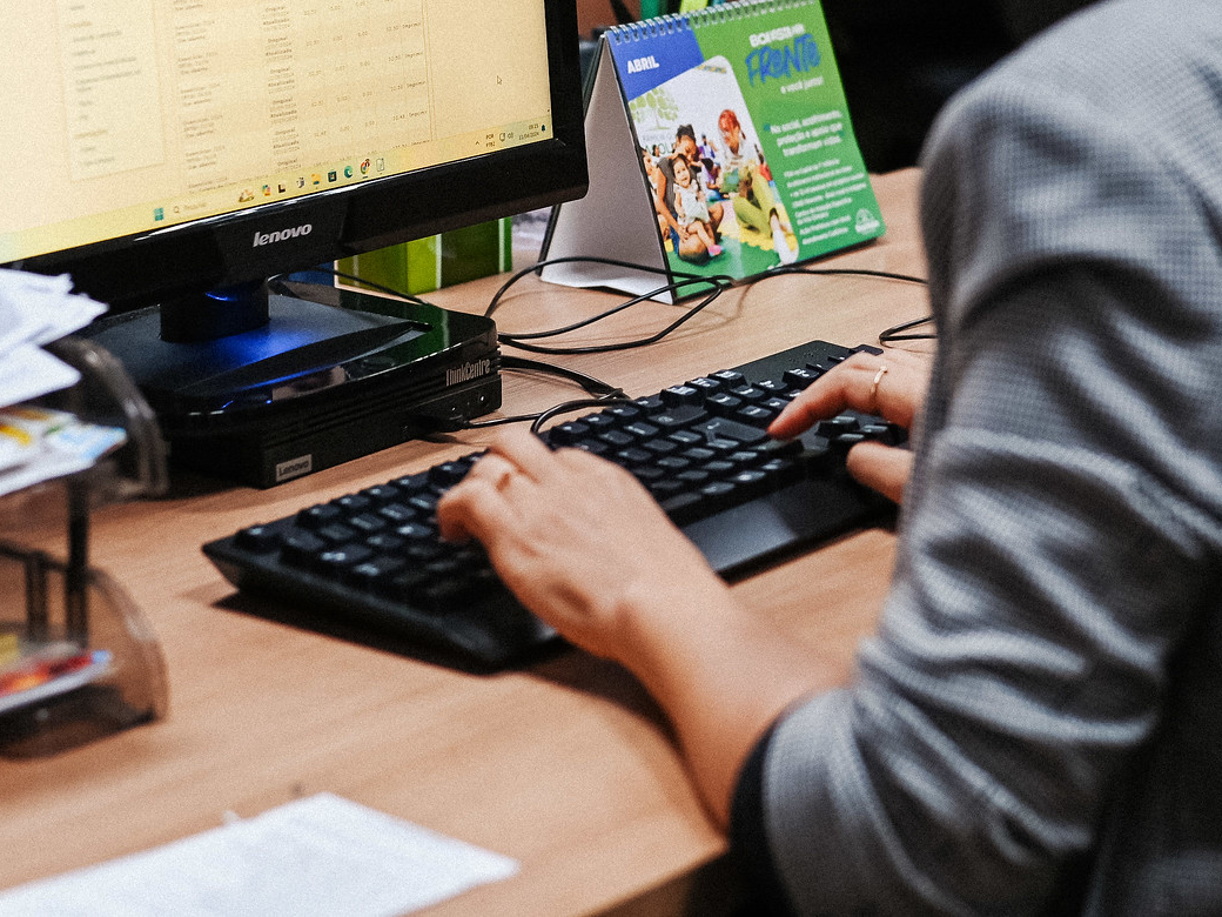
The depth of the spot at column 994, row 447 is 5 feet.
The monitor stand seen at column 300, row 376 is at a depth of 6 feet.
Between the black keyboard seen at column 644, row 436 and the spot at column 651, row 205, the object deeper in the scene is the spot at column 651, row 205.
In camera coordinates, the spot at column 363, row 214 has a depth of 7 feet.
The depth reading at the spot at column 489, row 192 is 7 feet.
